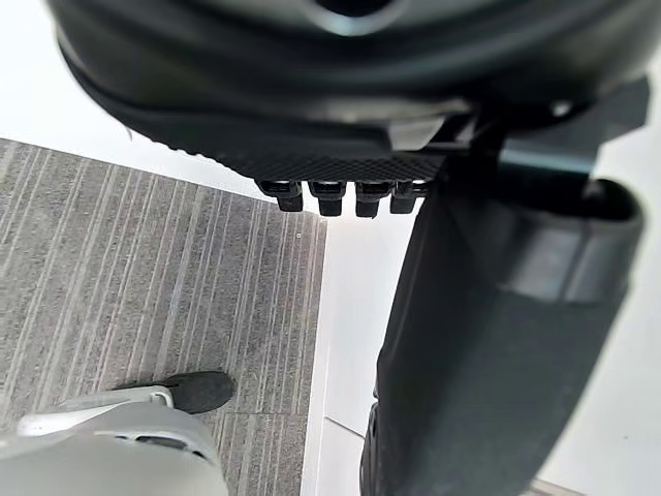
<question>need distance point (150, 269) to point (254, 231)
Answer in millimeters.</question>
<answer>Around 209 millimeters</answer>
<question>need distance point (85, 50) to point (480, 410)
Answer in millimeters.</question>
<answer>Around 83 millimeters</answer>
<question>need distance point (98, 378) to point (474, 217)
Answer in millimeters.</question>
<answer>Around 678 millimeters</answer>
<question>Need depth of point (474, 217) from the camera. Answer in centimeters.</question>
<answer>Around 4.5 centimeters</answer>
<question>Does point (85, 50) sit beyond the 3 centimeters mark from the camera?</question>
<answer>Yes</answer>
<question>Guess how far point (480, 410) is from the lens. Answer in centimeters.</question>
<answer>Around 5.1 centimeters</answer>
